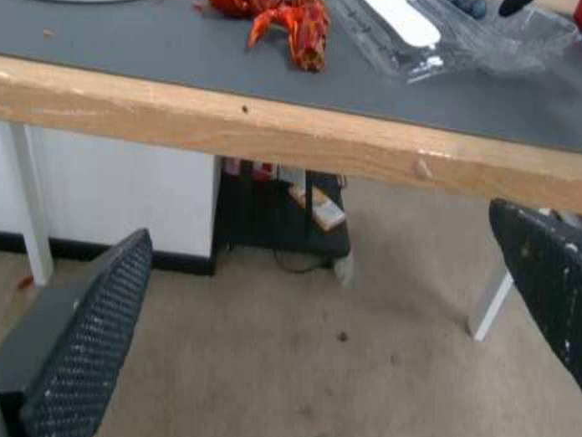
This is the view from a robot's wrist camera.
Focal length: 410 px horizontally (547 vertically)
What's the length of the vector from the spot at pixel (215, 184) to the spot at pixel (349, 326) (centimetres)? About 50.2 centimetres, straight-line.
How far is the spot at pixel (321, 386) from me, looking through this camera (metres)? The camera is 1.069 metres from the spot at pixel (321, 386).
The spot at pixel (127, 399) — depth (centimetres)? About 95.5 centimetres.
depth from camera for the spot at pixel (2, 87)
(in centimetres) The camera is 23.6 centimetres from the spot at pixel (2, 87).
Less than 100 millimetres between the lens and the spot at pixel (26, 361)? Yes
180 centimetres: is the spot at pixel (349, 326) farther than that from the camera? No
